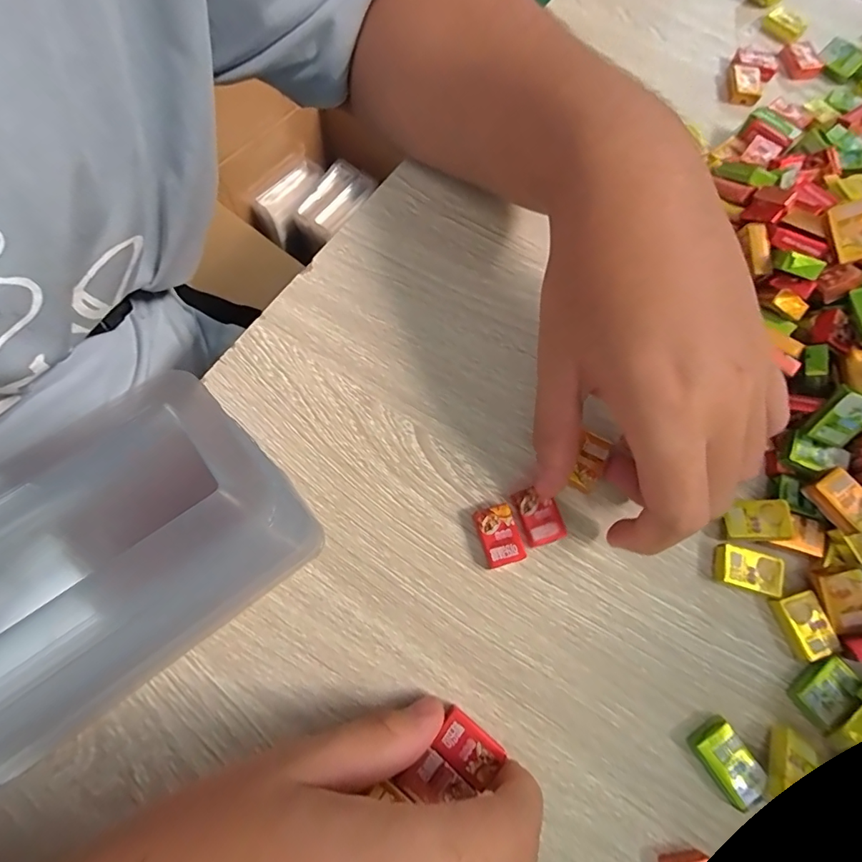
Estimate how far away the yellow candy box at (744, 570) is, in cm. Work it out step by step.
Edges: (713, 559), (784, 580)
Physical span: about 3.3 cm
Span in the image = sqrt((784 - 713)^2 + (580 - 559)^2) = 74 px
Focal length: about 470 px
Distance from the camera = focal length * physical span / span in the image = 470 * 3.3 / 74 = 21.0 cm
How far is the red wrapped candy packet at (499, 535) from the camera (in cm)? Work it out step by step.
Edges: (490, 505), (509, 564)
Physical span: about 2.8 cm
Span in the image = sqrt((509 - 490)^2 + (564 - 505)^2) = 62 px
Distance from the camera = focal length * physical span / span in the image = 470 * 2.8 / 62 = 21.2 cm
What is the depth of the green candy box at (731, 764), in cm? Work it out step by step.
Edges: (700, 724), (759, 802)
Physical span: about 3.8 cm
Span in the image = sqrt((759 - 700)^2 + (802 - 724)^2) = 98 px
Distance from the camera = focal length * physical span / span in the image = 470 * 3.8 / 98 = 18.2 cm
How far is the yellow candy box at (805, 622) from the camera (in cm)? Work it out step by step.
Edges: (789, 596), (822, 658)
Physical span: about 3.0 cm
Span in the image = sqrt((822 - 789)^2 + (658 - 596)^2) = 70 px
Distance from the camera = focal length * physical span / span in the image = 470 * 3.0 / 70 = 20.1 cm
